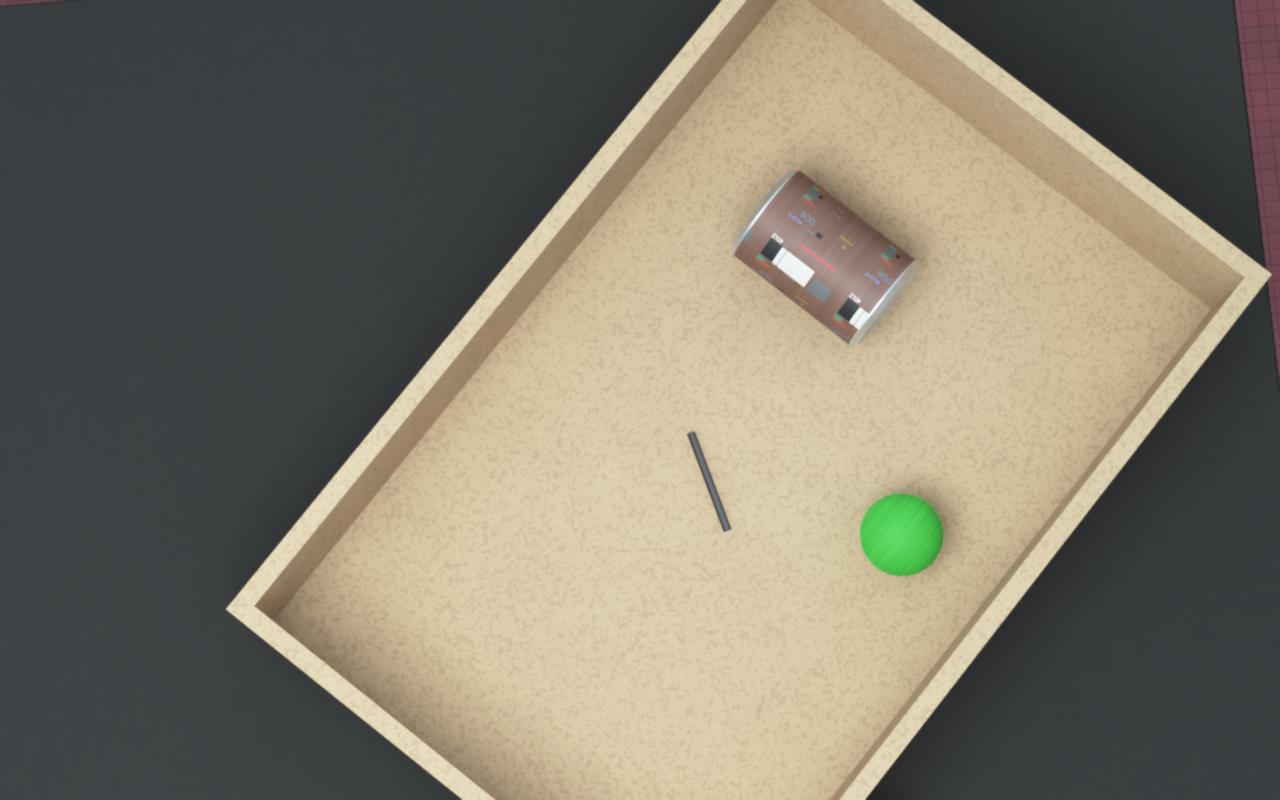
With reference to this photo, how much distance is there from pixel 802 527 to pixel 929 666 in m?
0.129

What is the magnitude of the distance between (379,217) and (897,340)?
37.3 centimetres

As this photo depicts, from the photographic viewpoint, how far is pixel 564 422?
2.106 m

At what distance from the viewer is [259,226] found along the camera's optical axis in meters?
2.129

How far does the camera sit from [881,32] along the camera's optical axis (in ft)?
6.871

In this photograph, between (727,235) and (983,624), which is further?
(727,235)

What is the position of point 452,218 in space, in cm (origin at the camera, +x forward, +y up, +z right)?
(213.0, 12.7, -13.2)

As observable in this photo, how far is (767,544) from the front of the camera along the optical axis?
209.4cm

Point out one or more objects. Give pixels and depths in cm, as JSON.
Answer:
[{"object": "ball", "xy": [901, 534], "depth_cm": 203.9}, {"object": "can", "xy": [824, 257], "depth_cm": 204.9}]

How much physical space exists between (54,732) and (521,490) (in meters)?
0.359

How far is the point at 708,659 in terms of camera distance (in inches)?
81.96

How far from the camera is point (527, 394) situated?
6.918 ft

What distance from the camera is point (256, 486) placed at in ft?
6.894

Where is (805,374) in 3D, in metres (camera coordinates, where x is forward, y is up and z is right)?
(2.112, 0.018, 0.115)

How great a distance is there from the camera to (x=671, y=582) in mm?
2090

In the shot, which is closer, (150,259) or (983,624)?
(983,624)

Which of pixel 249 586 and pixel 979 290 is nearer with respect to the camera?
pixel 249 586

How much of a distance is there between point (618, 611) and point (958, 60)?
17.34 inches
